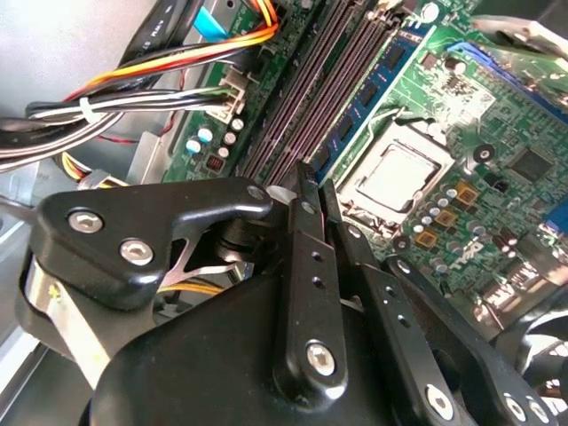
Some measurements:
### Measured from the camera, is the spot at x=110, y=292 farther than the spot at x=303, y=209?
Nope.

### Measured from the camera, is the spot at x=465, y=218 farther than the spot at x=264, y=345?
Yep.

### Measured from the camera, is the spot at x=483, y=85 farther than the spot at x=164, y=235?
Yep.

